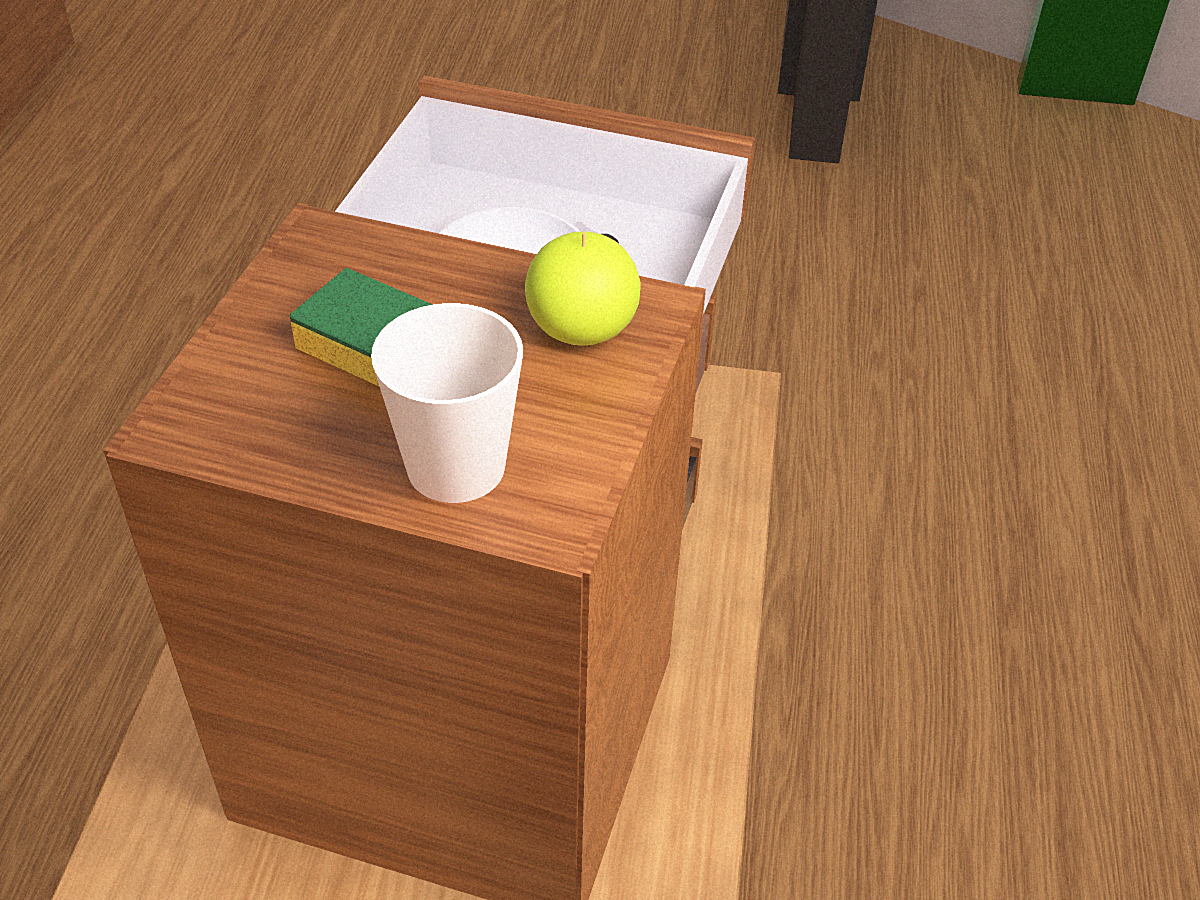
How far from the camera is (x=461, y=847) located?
3.675 ft

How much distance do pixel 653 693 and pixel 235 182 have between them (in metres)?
2.24

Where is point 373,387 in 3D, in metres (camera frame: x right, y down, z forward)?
(-0.153, -0.042, 0.941)

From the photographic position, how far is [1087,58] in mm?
3413

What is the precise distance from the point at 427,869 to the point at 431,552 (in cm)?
42.5

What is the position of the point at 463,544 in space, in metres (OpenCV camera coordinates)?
(-0.083, 0.057, 0.845)

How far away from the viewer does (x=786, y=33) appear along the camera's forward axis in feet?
11.04

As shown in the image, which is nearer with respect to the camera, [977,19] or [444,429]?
[444,429]

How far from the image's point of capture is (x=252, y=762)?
112.7 centimetres

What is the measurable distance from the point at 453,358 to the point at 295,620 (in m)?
0.23

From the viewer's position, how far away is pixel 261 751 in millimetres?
1109

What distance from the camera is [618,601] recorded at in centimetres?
96.1

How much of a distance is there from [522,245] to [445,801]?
0.46 m

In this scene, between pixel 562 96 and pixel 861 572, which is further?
pixel 562 96

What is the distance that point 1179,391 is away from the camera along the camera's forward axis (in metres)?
2.75

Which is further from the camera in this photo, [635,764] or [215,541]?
[635,764]

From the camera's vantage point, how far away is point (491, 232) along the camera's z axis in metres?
1.17
